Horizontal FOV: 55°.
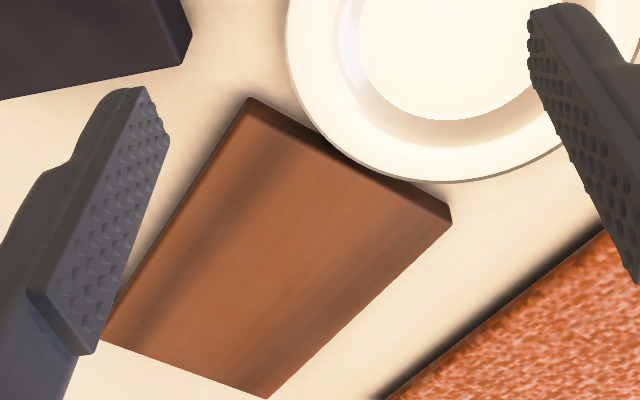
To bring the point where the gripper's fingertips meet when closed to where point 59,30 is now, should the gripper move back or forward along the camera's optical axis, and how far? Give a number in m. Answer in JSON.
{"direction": "forward", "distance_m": 0.062}

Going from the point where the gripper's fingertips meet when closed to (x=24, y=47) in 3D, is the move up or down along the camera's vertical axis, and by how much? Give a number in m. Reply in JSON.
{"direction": "up", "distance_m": 0.024}

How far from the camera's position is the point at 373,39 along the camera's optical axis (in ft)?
0.701

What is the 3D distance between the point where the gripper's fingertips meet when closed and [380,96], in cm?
9.8

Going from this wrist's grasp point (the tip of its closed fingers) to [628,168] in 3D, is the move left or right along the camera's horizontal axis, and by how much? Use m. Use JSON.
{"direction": "right", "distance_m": 0.037}

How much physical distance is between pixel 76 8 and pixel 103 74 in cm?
2.3

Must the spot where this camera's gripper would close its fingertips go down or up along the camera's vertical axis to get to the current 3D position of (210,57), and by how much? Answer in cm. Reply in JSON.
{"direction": "up", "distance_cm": 2.6}

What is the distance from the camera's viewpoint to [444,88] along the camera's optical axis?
22.5 centimetres

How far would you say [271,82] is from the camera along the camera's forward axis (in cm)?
23.1

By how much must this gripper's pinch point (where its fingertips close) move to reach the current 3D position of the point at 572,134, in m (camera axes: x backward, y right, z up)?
(0.031, 0.039, -0.015)

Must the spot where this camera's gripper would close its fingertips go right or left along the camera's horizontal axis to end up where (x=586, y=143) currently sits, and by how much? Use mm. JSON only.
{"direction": "right", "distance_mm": 39}

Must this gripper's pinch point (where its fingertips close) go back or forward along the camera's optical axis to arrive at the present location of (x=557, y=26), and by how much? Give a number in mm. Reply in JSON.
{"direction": "back", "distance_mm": 19}

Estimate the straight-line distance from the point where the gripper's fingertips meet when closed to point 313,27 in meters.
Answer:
0.079

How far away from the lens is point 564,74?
0.103 m

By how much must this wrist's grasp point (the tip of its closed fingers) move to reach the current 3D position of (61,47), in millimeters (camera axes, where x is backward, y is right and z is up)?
(-66, -87, 24)

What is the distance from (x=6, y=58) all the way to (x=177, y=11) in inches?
2.28

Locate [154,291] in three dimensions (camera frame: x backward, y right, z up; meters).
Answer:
(-0.286, -0.077, -0.043)

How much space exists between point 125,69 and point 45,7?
0.096ft

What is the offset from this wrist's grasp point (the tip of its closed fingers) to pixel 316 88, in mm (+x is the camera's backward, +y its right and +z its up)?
(-86, -5, 14)

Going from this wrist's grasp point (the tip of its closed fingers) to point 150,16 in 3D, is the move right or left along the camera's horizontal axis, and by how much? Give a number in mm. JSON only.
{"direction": "left", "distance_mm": 56}
